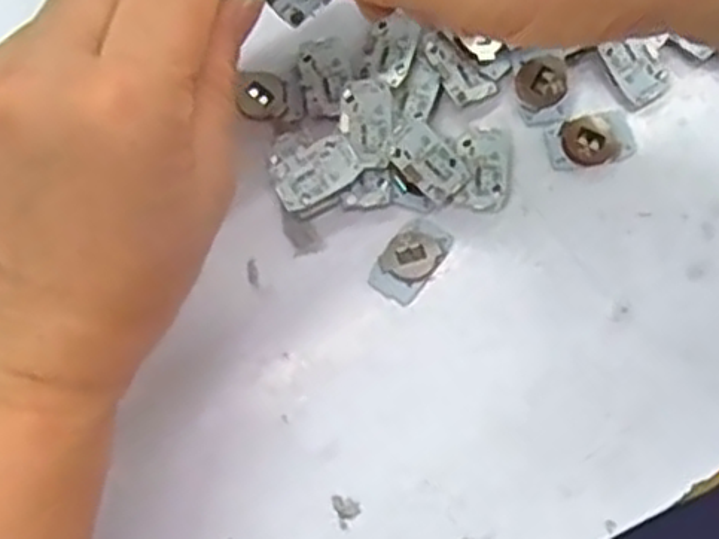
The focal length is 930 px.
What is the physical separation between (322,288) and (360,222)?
2.7 centimetres

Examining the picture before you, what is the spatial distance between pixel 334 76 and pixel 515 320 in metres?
0.108

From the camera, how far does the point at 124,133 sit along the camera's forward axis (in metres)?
0.206

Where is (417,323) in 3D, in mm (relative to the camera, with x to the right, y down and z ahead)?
(20, 19, 322)

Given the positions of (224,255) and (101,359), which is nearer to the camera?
(101,359)

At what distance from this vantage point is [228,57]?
248 millimetres

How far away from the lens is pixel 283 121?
1.094ft

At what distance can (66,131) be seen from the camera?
0.204m

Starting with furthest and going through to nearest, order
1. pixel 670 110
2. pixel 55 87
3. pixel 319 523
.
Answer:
pixel 670 110 > pixel 319 523 > pixel 55 87

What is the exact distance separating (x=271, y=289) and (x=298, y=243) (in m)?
0.019

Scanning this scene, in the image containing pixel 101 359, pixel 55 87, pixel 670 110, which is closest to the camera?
pixel 55 87

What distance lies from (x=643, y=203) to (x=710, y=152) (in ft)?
0.101

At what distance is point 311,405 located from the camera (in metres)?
0.315

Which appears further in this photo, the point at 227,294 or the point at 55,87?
the point at 227,294

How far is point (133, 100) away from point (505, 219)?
161 millimetres

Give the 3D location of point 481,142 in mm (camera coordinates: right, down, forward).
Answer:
(43, -45, 331)

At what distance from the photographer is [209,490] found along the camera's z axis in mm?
309

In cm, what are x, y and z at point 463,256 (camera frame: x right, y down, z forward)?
(3.6, -0.4, 32.6)

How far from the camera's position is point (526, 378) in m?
0.319

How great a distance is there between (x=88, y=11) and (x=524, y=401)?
0.617 ft

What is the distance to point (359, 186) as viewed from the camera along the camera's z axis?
1.069ft

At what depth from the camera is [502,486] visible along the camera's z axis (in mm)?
311
